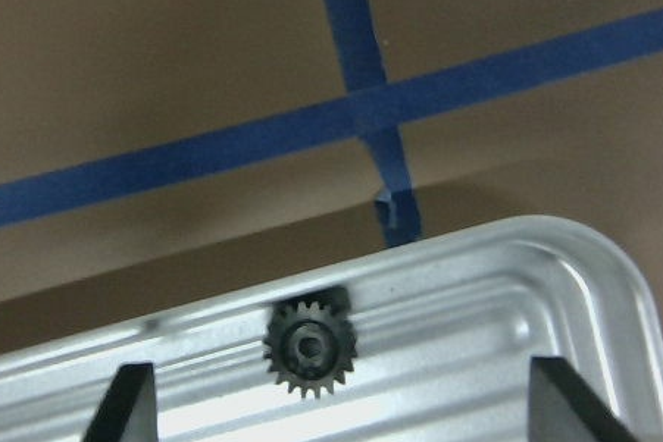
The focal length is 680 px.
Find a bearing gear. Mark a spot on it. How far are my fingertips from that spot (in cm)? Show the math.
Where the fingertips would meet: at (338, 382), depth ≈ 16.0 cm
Bearing gear: at (309, 341), depth ≈ 15.7 cm
Ahead = object depth − fingertip depth = 15.7 − 16.0 = -0.3 cm
Right of the fingertips ≈ -0.7 cm
Down from the fingertips ≈ -1.0 cm
Total distance = √(ahead² + right² + down²) = √((-0.3)² + (-0.7)² + (-1.0)²) = 1.3 cm
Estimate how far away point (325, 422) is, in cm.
16.7
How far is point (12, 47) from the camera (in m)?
0.163
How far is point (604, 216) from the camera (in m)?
0.166
